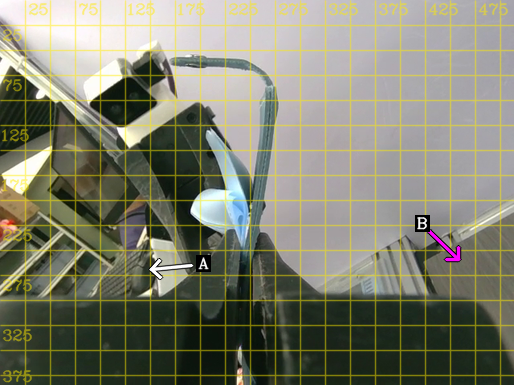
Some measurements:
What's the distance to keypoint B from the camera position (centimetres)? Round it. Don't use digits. Sixty-two centimetres.
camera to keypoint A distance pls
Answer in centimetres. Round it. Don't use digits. Sixty-six centimetres.
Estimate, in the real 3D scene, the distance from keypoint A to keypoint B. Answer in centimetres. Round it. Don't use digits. Fifty-six centimetres.
